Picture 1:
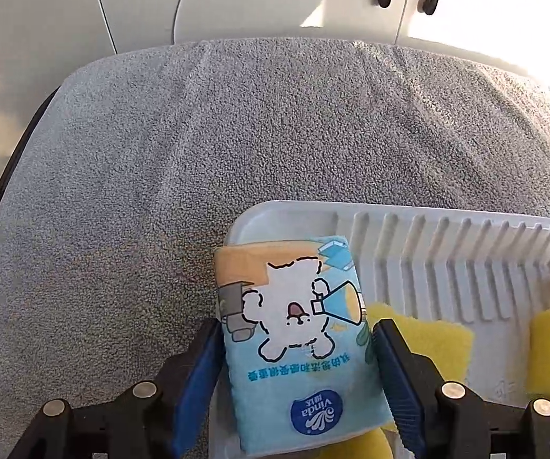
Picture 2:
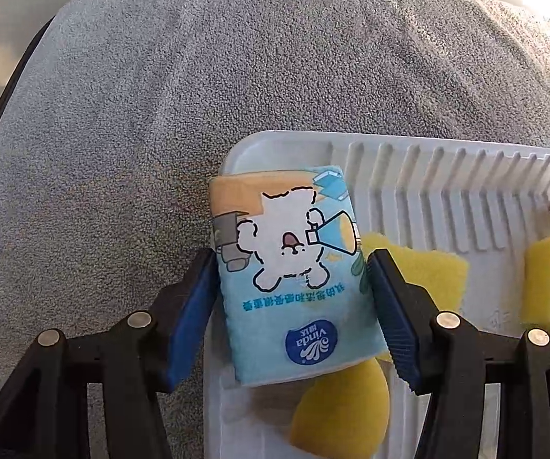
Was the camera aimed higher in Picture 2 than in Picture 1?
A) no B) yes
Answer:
A
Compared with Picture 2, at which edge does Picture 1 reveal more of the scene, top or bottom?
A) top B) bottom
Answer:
A
